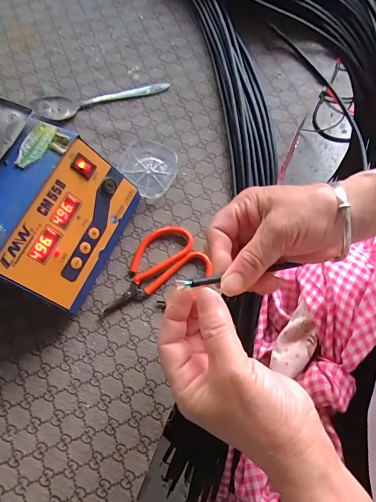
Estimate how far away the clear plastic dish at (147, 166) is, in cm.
40.3
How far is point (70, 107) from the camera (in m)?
0.43
